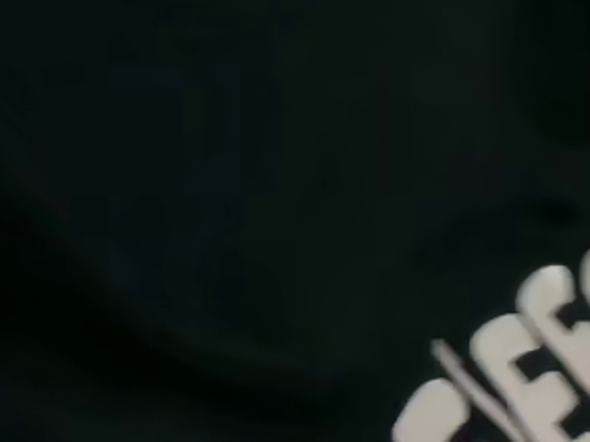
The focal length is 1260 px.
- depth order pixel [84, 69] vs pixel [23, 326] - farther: Pixel [84, 69]
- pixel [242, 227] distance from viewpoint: 31.7cm
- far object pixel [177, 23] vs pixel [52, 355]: Pixel [177, 23]
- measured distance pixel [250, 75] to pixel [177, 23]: 2.5cm
